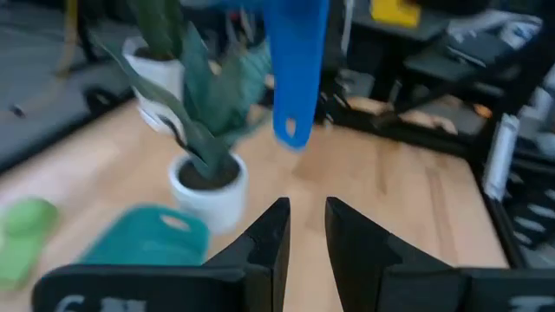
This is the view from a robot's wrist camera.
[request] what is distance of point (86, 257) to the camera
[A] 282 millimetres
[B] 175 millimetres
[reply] A
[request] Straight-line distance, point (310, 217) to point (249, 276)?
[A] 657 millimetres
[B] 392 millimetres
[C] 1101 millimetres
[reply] B
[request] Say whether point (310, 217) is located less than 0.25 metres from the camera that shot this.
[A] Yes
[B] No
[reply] B
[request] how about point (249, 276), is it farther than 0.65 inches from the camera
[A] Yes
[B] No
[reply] A
